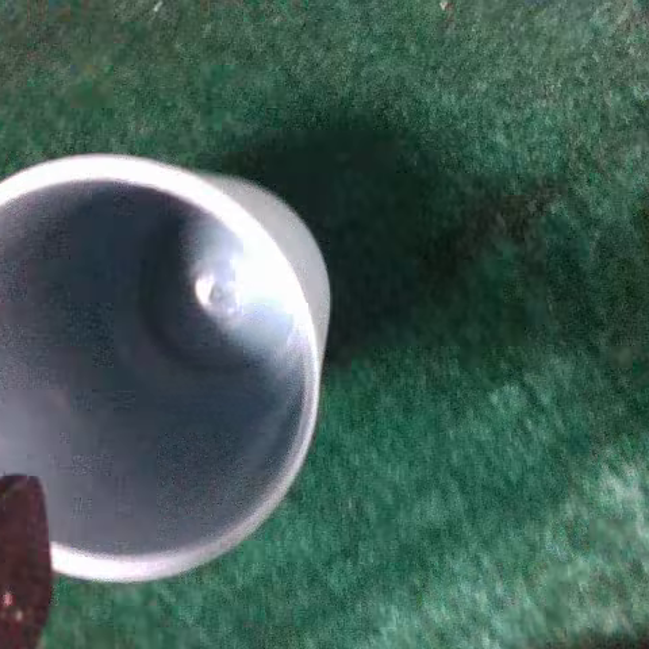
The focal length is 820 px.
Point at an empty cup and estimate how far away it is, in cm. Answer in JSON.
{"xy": [114, 367], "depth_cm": 22.2}
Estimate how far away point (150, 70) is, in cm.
24.5
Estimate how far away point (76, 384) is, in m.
0.20
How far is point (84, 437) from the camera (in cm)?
18.7
